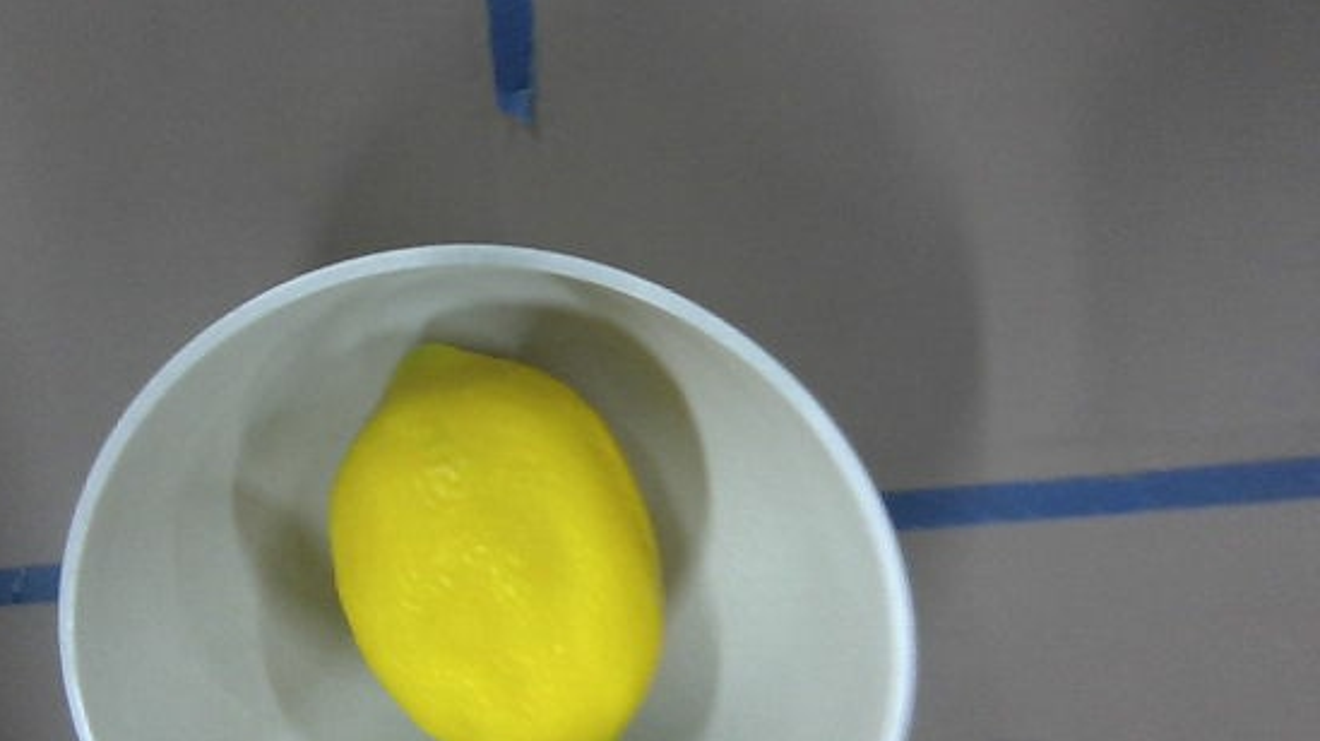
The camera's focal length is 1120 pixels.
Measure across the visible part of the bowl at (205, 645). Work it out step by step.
Actual span ≈ 14.7 cm
Edges: (61, 599), (907, 599)
Apparent span = 907 - 61 = 846 px
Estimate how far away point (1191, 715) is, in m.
0.26
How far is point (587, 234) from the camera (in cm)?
24.5
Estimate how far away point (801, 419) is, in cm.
18.0
